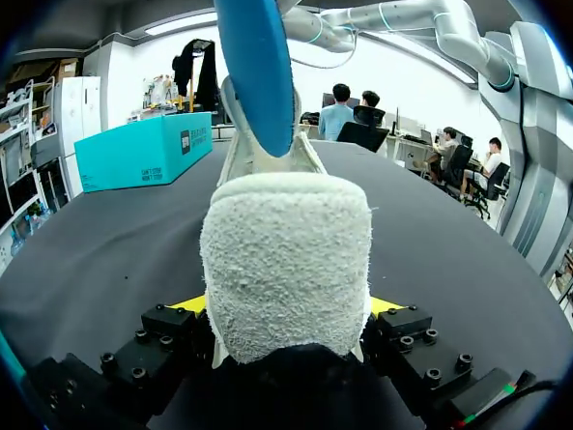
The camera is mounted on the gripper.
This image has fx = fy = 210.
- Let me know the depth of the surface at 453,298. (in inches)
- Somewhere near 5 in.
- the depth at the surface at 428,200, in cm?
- Looks like 36 cm.
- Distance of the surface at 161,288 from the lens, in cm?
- I'd estimate 14 cm.
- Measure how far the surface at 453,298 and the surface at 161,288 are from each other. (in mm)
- My estimate is 273 mm.
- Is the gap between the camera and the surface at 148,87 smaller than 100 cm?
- Nope.
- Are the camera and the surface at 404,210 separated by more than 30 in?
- Nope.
